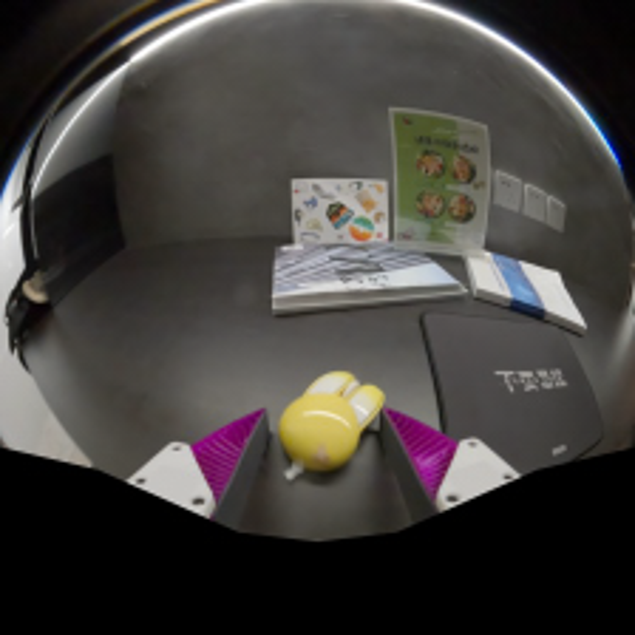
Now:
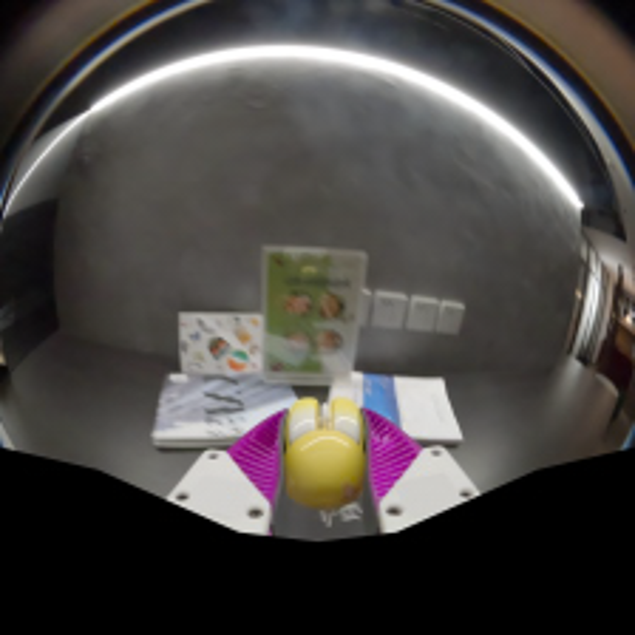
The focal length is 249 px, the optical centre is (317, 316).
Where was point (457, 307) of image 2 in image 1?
[560, 205]
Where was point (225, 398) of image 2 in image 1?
[356, 260]
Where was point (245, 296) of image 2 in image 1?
[366, 161]
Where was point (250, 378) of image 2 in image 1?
[378, 246]
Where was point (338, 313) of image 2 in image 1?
[470, 178]
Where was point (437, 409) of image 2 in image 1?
[561, 295]
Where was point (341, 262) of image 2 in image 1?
[467, 129]
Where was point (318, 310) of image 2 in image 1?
[451, 172]
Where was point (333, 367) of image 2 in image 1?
[466, 237]
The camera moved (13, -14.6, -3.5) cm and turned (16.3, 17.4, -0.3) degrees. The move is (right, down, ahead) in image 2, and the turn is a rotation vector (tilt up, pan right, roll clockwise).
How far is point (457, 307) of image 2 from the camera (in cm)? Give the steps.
In image 1: (560, 205)
Lens distortion: too large to triangulate
Estimated depth ≈ 64.3 cm
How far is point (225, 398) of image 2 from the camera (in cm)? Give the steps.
In image 1: (356, 260)
Lens distortion: too large to triangulate
Estimated depth ≈ 48.2 cm
